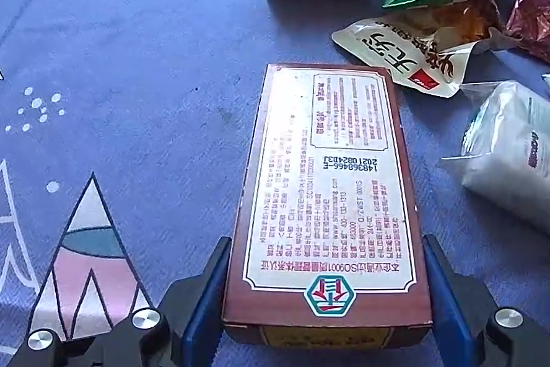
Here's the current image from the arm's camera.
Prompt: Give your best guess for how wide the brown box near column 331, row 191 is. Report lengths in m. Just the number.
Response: 0.057

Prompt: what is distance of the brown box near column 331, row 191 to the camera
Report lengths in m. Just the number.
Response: 0.124

